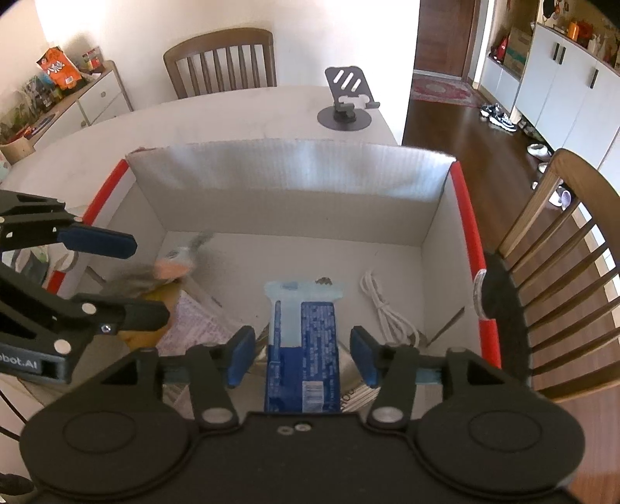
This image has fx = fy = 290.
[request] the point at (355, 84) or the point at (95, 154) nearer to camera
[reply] the point at (355, 84)
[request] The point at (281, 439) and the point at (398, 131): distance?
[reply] 56.7 in
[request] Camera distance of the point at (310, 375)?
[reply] 5.1 in
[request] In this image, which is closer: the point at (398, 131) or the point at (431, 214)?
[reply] the point at (431, 214)
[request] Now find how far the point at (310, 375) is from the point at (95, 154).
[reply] 22.7 in
